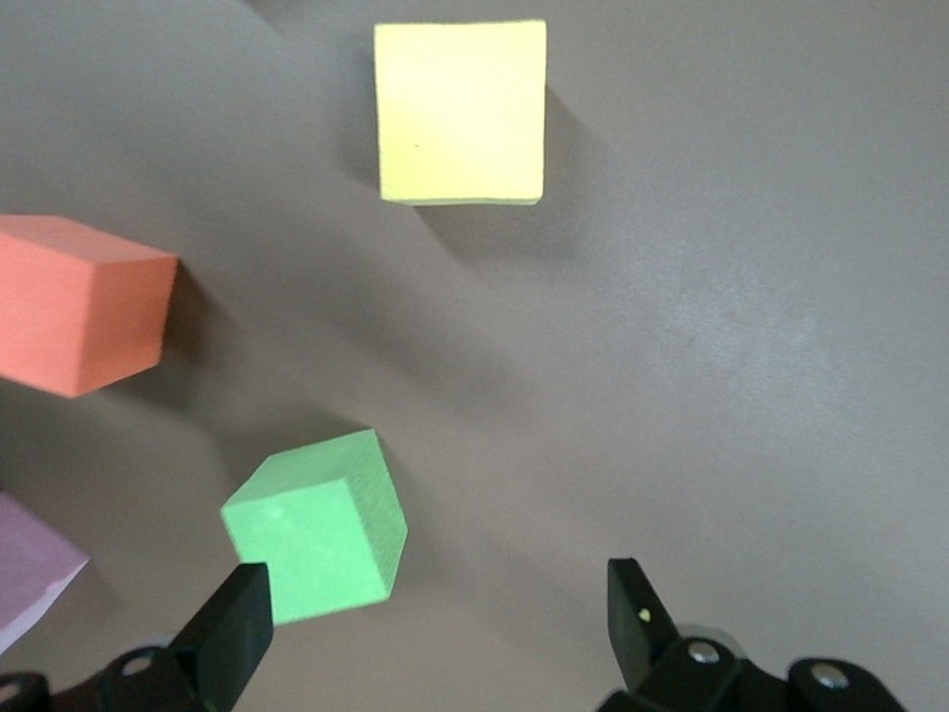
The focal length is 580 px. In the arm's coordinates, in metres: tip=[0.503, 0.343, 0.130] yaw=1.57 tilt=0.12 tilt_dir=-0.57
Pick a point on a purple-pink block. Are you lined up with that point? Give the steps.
Purple-pink block: at (40, 562)
Spot straight below the gripper: (470, 421)
Error right in the picture ~ -0.225 m
Error up in the picture ~ -0.073 m
Picture right, in the arm's axes = (cos(yaw), sin(yaw)) = (cos(1.57), sin(1.57)) = (0.001, 1.000)
Picture up, in the arm's axes = (-sin(yaw), cos(yaw)) = (-1.000, 0.001)
Move = error right * picture right + error up * picture up = -0.225 * (0.001, 1.000) + (-0.073) * (-1.000, 0.001) = (0.073, -0.225) m
Target = tip + move = (0.503, 0.343) + (0.073, -0.225) = (0.576, 0.118) m
Length of the move = sqrt(0.073**2 + (-0.225)**2) = 0.237 m
Lined up (within 0.02 m)? 0.237 >= 0.02, so no
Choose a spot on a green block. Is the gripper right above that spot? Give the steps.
Green block: at (318, 515)
Spot straight below the gripper: (470, 421)
Error right in the picture ~ -0.061 m
Error up in the picture ~ -0.023 m
Picture right, in the arm's axes = (cos(yaw), sin(yaw)) = (cos(1.57), sin(1.57)) = (0.001, 1.000)
Picture up, in the arm's axes = (-sin(yaw), cos(yaw)) = (-1.000, 0.001)
Move = error right * picture right + error up * picture up = -0.061 * (0.001, 1.000) + (-0.023) * (-1.000, 0.001) = (0.023, -0.061) m
Target = tip + move = (0.503, 0.343) + (0.023, -0.061) = (0.526, 0.282) m
Length of the move = sqrt(0.023**2 + (-0.061)**2) = 0.065 m
Lined up (within 0.02 m)? 0.065 >= 0.02, so no
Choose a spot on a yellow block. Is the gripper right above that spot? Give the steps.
Yellow block: at (460, 88)
Spot straight below the gripper: (470, 421)
Error right in the picture ~ 0.003 m
Error up in the picture ~ 0.143 m
Picture right, in the arm's axes = (cos(yaw), sin(yaw)) = (cos(1.57), sin(1.57)) = (0.001, 1.000)
Picture up, in the arm's axes = (-sin(yaw), cos(yaw)) = (-1.000, 0.001)
Move = error right * picture right + error up * picture up = 0.003 * (0.001, 1.000) + 0.143 * (-1.000, 0.001) = (-0.143, 0.003) m
Target = tip + move = (0.503, 0.343) + (-0.143, 0.003) = (0.360, 0.346) m
Length of the move = sqrt((-0.143)**2 + 0.003**2) = 0.143 m
Lined up (within 0.02 m)? 0.143 >= 0.02, so no
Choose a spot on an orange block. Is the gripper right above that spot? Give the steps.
Orange block: at (83, 292)
Spot straight below the gripper: (470, 421)
Error right in the picture ~ -0.146 m
Error up in the picture ~ 0.072 m
Picture right, in the arm's axes = (cos(yaw), sin(yaw)) = (cos(1.57), sin(1.57)) = (0.001, 1.000)
Picture up, in the arm's axes = (-sin(yaw), cos(yaw)) = (-1.000, 0.001)
Move = error right * picture right + error up * picture up = -0.146 * (0.001, 1.000) + 0.072 * (-1.000, 0.001) = (-0.072, -0.146) m
Target = tip + move = (0.503, 0.343) + (-0.072, -0.146) = (0.431, 0.197) m
Length of the move = sqrt((-0.072)**2 + (-0.146)**2) = 0.163 m
Lined up (within 0.02 m)? 0.163 >= 0.02, so no
